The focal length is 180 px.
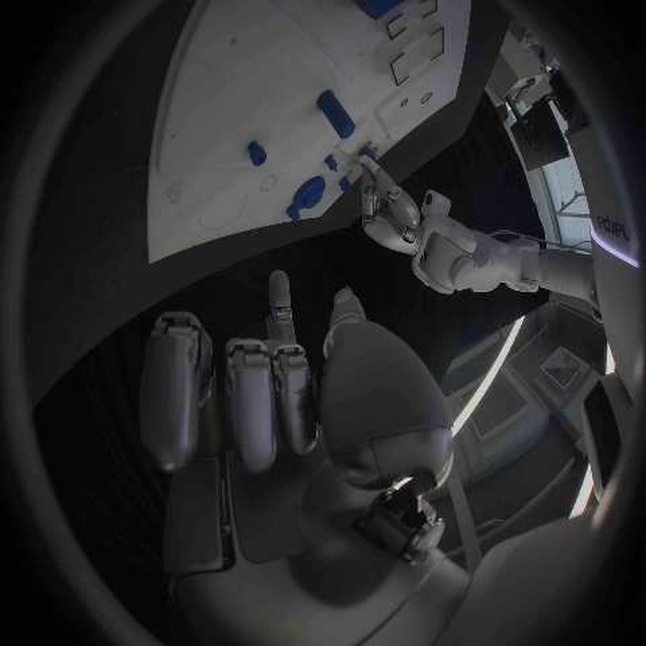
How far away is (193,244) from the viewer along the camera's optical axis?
0.630ft

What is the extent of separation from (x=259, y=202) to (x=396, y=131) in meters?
0.259

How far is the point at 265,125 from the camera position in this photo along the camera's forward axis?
0.109 m

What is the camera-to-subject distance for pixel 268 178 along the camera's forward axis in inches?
7.58

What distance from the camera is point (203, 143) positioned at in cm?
8.7

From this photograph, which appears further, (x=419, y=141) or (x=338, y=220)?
(x=338, y=220)

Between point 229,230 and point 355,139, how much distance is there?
0.213 m

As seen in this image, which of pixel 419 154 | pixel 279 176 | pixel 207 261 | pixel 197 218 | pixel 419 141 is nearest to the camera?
pixel 197 218

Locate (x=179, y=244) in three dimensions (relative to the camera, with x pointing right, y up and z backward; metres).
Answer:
(-0.168, 0.076, -0.171)

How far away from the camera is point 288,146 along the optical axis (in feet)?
0.482

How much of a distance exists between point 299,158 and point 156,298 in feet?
0.896

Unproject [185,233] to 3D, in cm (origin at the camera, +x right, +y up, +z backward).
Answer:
(-15.5, 8.3, -16.5)

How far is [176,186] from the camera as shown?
0.109 m

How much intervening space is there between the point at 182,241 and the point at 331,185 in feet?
0.921

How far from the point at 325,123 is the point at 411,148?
371mm

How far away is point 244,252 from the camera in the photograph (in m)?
0.339

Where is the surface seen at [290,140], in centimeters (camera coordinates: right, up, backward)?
(-2.8, 14.3, -14.1)

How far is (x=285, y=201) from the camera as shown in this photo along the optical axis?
27.0 centimetres

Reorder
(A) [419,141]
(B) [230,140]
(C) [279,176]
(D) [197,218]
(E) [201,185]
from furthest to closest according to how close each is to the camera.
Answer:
(A) [419,141]
(C) [279,176]
(D) [197,218]
(E) [201,185]
(B) [230,140]

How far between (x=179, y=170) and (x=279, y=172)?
133mm

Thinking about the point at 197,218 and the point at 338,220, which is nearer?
the point at 197,218

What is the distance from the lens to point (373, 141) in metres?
0.234

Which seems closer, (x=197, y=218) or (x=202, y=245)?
(x=197, y=218)
